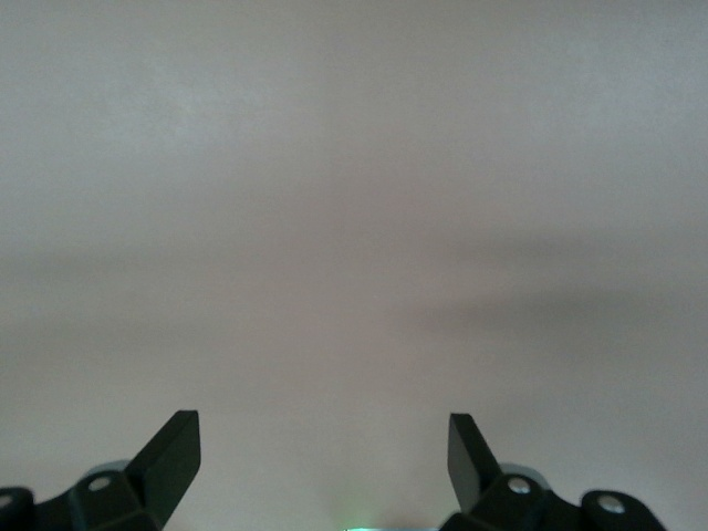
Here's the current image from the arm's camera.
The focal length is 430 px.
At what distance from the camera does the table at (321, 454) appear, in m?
0.606 meters
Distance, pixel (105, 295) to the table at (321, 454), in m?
0.362 meters
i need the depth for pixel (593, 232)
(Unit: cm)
52.0 centimeters
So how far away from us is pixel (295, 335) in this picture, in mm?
561 millimeters
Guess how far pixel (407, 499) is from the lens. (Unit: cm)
62.2 centimeters
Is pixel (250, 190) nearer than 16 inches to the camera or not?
No
